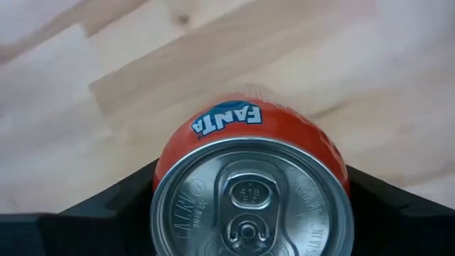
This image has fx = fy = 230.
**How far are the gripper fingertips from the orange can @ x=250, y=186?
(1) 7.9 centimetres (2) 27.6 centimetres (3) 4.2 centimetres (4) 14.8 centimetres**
(3)

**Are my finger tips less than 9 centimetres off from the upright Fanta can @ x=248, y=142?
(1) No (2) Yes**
(2)

